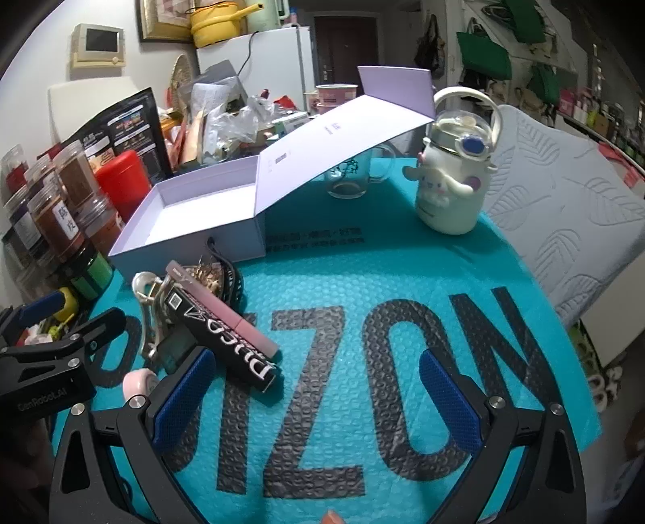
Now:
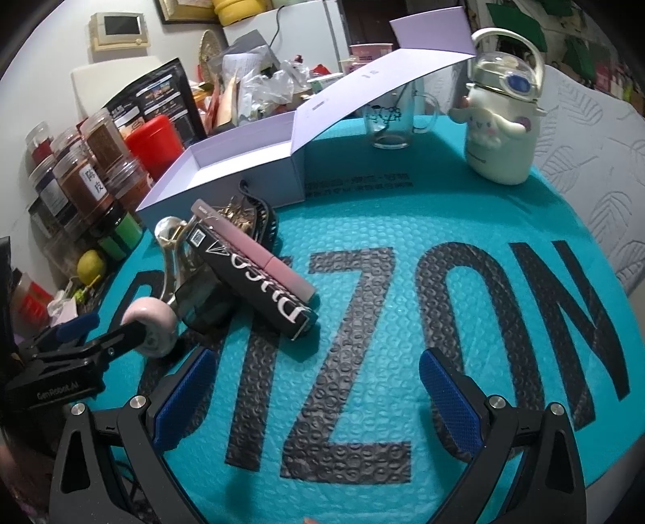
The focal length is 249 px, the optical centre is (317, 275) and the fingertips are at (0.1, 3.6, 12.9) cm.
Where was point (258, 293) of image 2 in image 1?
[231, 353]
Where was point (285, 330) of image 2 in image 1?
[256, 384]
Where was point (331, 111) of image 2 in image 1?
[292, 169]
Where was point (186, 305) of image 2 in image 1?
[166, 356]
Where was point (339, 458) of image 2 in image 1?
[308, 480]
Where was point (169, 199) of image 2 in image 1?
[141, 248]
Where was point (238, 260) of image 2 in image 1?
[213, 325]
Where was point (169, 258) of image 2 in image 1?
[145, 311]
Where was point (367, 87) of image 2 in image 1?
[328, 147]
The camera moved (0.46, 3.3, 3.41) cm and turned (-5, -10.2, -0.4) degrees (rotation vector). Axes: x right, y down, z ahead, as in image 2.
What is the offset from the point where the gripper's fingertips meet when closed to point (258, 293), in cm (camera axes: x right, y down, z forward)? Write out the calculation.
Match in image 1: (231, 353)
Lens distortion: too large to triangulate
Estimated depth ~ 15.3 cm
Right of the camera = (x - centre x) * depth / focal length = (258 - 317) * 15.3 / 249 = -3.6 cm
Down from the camera = (y - centre y) * depth / focal length = (293 - 275) * 15.3 / 249 = 1.1 cm
Offset = (right, down, depth) - fingertips = (-3.6, 1.1, 15.3) - (0.1, 3.6, 12.9) = (-3.7, -2.5, 2.4) cm
Would the fingertips close on that exact spot? no
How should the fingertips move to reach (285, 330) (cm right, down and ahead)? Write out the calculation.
Match in image 1: (256, 384)
Lens distortion: too large to triangulate
Estimated depth ~ 14.6 cm
Right of the camera = (x - centre x) * depth / focal length = (285 - 317) * 14.6 / 249 = -1.9 cm
Down from the camera = (y - centre y) * depth / focal length = (330 - 275) * 14.6 / 249 = 3.2 cm
Offset = (right, down, depth) - fingertips = (-1.9, 3.2, 14.6) - (0.1, 3.6, 12.9) = (-2.0, -0.4, 1.7) cm
Would the fingertips close on that exact spot? no
